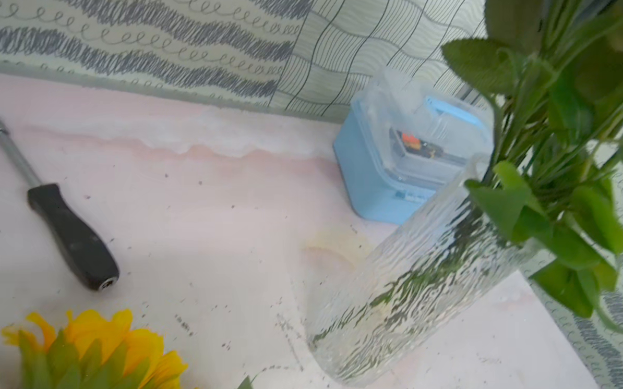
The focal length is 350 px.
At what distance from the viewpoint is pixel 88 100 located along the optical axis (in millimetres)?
370

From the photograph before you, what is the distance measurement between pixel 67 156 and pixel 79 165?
0.039ft

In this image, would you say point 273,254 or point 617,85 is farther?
point 273,254

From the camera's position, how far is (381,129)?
42.9cm

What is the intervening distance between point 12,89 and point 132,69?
114mm

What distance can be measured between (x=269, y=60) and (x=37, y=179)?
0.288m

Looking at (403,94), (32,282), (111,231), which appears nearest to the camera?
(32,282)

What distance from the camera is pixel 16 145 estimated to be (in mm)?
306

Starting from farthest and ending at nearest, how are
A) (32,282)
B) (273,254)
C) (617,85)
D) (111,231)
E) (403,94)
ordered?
(403,94)
(273,254)
(111,231)
(32,282)
(617,85)

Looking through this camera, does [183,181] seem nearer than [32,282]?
No

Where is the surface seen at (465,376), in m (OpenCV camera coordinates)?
(0.170, 0.187, 0.358)

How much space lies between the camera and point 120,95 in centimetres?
39.3

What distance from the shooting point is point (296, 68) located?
50.4cm

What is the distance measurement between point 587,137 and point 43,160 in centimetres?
38.5

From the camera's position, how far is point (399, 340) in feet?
0.816

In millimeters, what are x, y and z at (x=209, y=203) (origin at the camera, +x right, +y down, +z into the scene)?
(-98, 9, 355)

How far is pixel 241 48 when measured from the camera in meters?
0.452

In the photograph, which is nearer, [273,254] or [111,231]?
[111,231]

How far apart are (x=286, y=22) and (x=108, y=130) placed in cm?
23.3

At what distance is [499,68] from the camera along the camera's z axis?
0.187 meters

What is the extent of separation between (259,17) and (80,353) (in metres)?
0.370

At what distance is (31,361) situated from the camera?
187 mm

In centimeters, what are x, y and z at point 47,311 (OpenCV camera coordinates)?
(-17.1, 7.3, 24.1)
